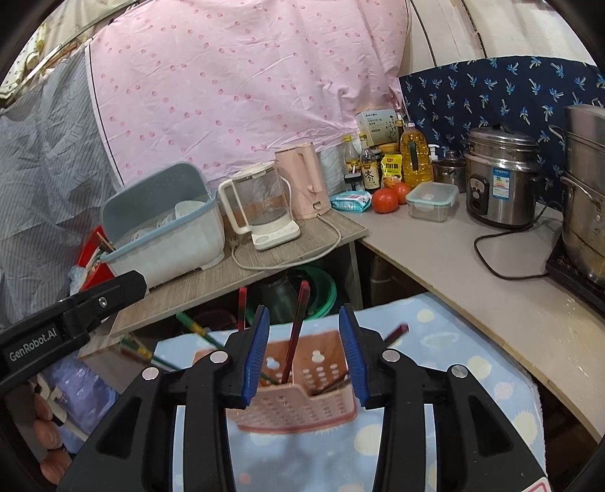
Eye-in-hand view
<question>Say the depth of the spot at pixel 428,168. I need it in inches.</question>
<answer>28.6 in</answer>
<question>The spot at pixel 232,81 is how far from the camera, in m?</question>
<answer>0.646 m</answer>
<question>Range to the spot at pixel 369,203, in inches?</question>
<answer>30.0 in</answer>
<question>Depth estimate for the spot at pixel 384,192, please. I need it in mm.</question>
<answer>723 mm</answer>
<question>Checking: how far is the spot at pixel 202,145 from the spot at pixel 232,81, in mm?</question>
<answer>266 mm</answer>
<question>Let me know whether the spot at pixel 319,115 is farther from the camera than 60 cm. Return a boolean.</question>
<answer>True</answer>
